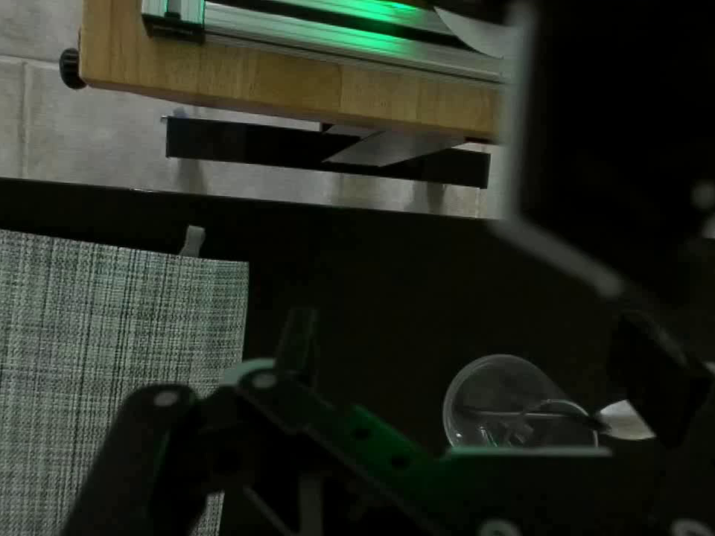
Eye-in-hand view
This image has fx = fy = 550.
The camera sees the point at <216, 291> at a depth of 39.1 centimeters.
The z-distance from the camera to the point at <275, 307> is 41.6 centimeters.
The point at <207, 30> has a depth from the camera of 37.0 centimeters.
